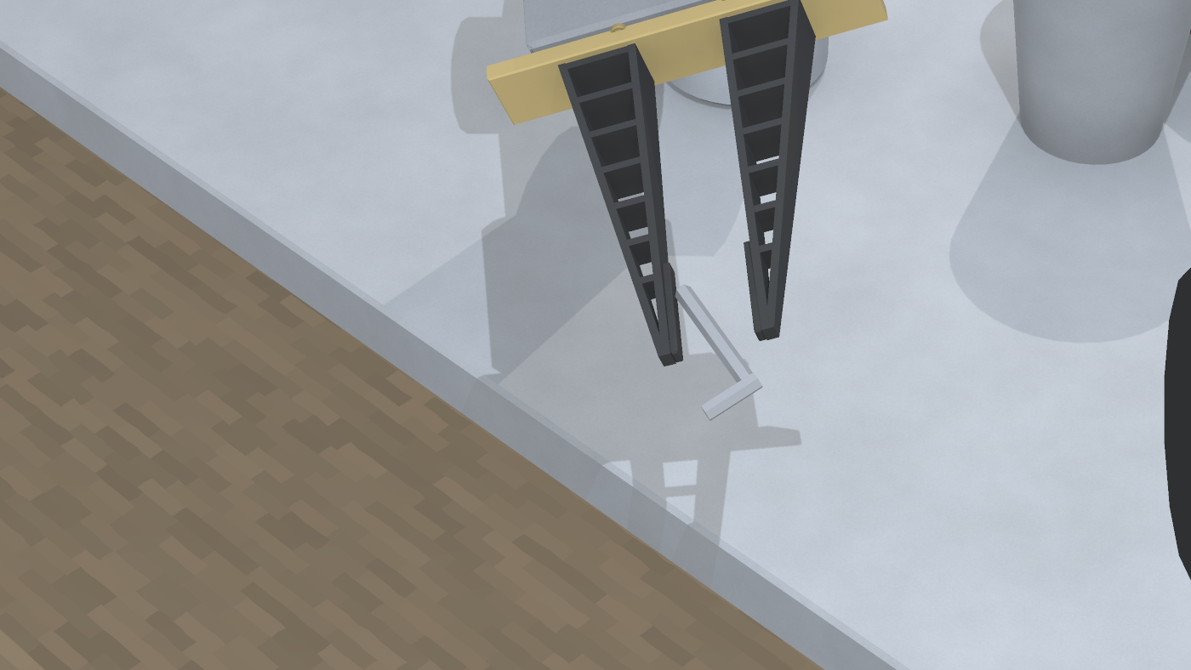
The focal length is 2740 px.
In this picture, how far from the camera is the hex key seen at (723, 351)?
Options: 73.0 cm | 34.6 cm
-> 73.0 cm
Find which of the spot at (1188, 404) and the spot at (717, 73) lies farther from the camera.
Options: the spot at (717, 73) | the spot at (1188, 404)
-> the spot at (717, 73)
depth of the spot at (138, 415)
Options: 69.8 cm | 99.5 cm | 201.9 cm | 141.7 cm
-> 201.9 cm
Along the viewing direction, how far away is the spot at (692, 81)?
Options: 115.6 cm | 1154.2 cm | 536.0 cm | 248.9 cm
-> 115.6 cm
